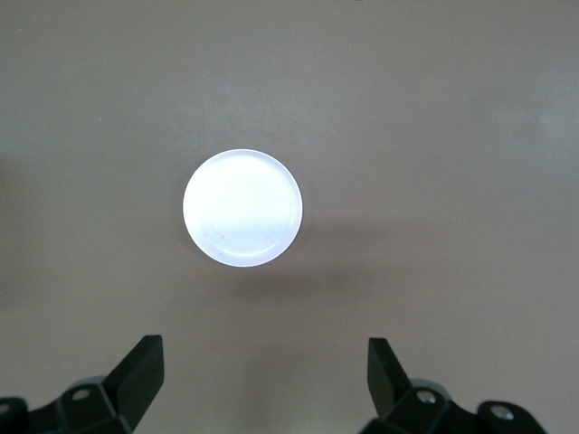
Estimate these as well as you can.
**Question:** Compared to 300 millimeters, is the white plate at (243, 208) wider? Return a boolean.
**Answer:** False

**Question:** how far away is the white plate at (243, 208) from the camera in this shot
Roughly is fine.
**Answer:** 560 millimeters.

